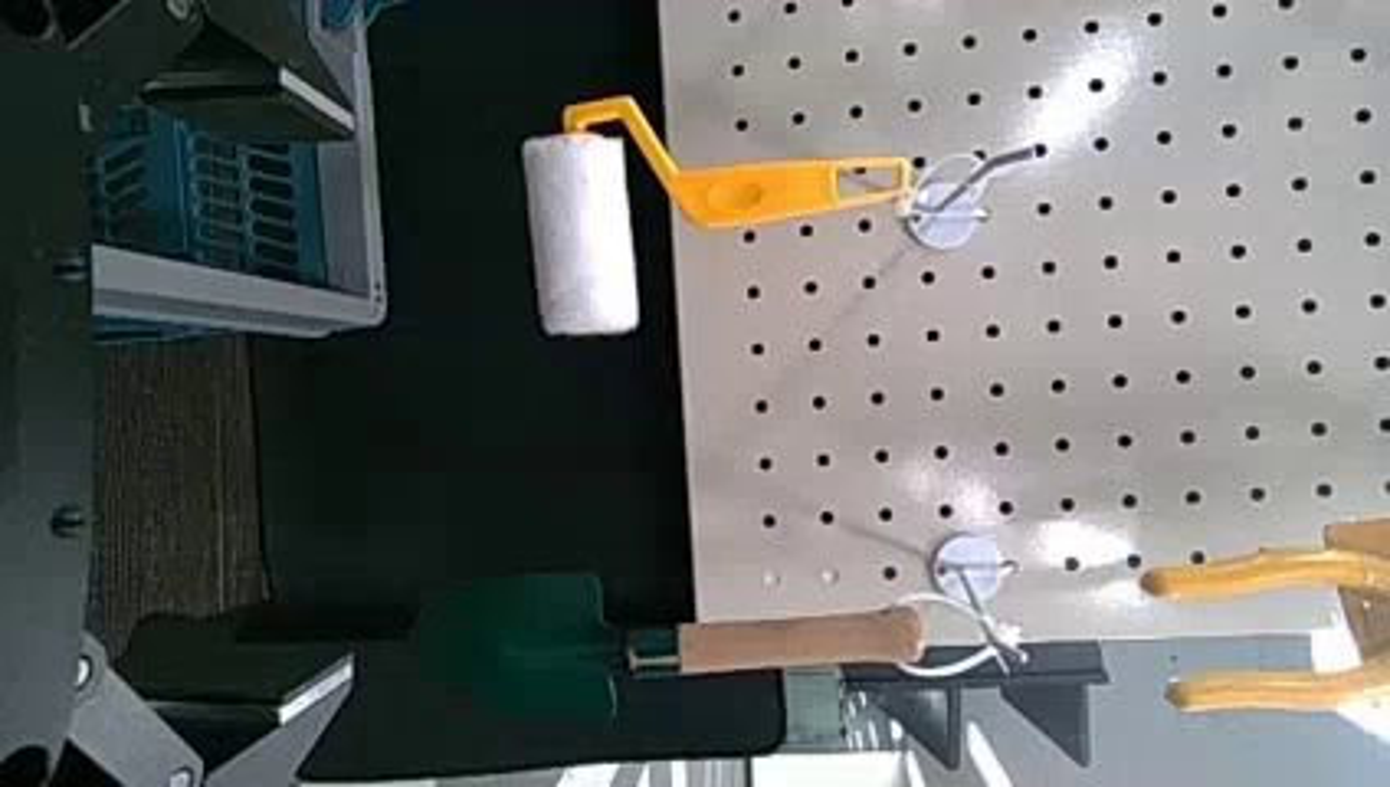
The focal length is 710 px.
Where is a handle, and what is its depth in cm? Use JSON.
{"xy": [876, 634], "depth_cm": 25.7}
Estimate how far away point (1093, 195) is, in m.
0.340
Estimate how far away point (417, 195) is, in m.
0.398
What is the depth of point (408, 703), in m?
0.395
